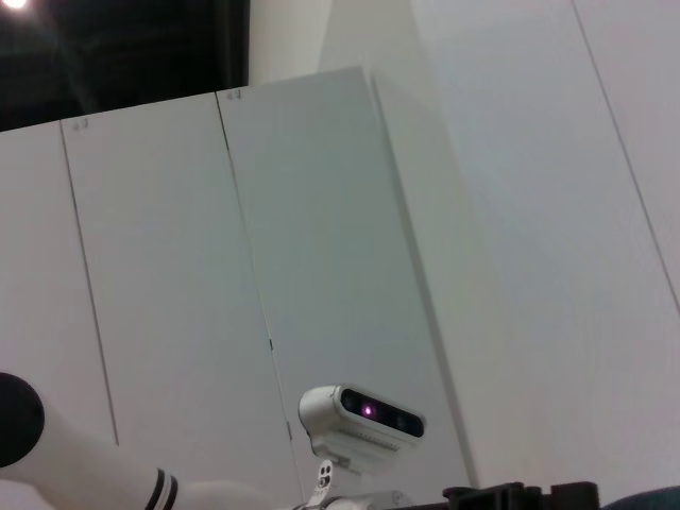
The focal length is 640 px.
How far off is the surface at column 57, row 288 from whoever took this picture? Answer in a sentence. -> In camera coordinates, the surface at column 57, row 288 has a depth of 4.4 ft.
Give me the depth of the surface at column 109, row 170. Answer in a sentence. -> The depth of the surface at column 109, row 170 is 4.7 ft.
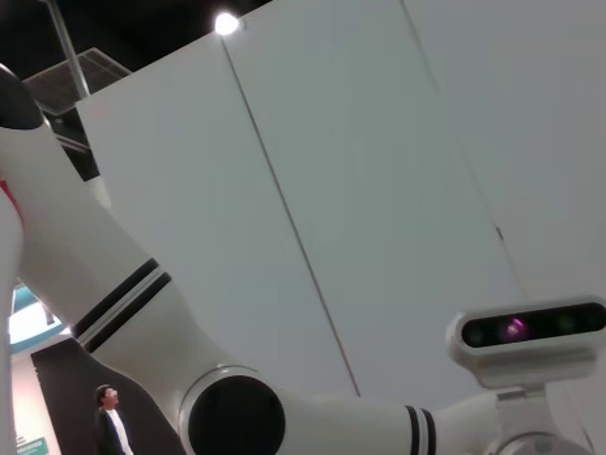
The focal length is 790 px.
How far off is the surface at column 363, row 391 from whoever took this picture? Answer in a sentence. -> In camera coordinates, the surface at column 363, row 391 has a depth of 4.7 ft.
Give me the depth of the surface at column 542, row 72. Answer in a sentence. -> The depth of the surface at column 542, row 72 is 4.5 ft.
